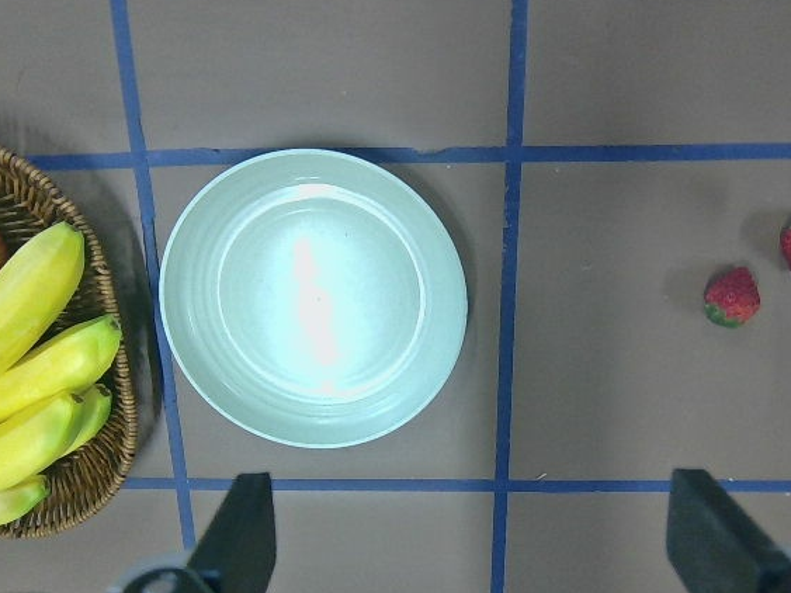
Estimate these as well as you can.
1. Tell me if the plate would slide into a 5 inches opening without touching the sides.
No
